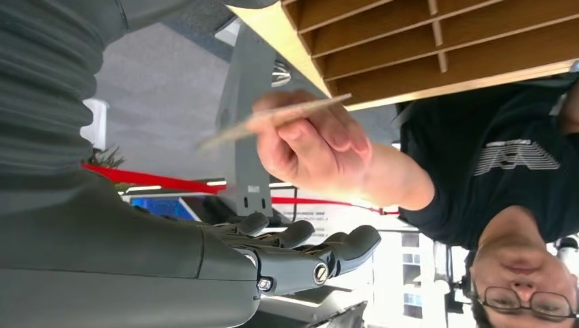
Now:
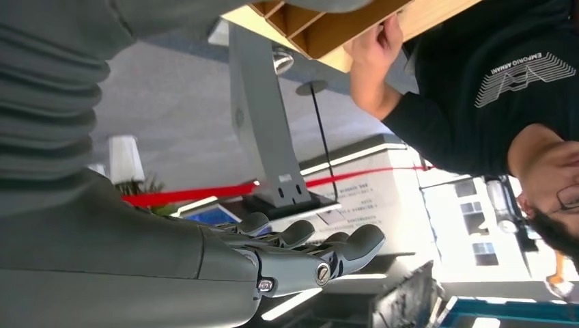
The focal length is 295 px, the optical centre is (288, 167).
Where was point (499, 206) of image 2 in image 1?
[440, 265]
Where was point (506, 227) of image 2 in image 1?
[440, 287]
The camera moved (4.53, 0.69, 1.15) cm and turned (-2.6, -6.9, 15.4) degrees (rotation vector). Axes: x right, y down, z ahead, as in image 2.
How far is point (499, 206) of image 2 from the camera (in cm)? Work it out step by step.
Match in image 1: (440, 265)
Lens distortion: small
Without the rotation = (440, 265) rotated by (2.6, 6.9, -15.4) degrees = (507, 206)
Shift in x = 507 - 499 = 8 px, too small to triangulate
Depth by eye ≈ 166.4 cm
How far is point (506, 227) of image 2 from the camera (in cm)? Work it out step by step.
Match in image 1: (440, 287)
Lens distortion: small
Without the rotation = (440, 287) rotated by (2.6, 6.9, -15.4) degrees = (512, 229)
Shift in x = 512 - 506 = 6 px, too small to triangulate
Depth by eye ≈ 169.0 cm
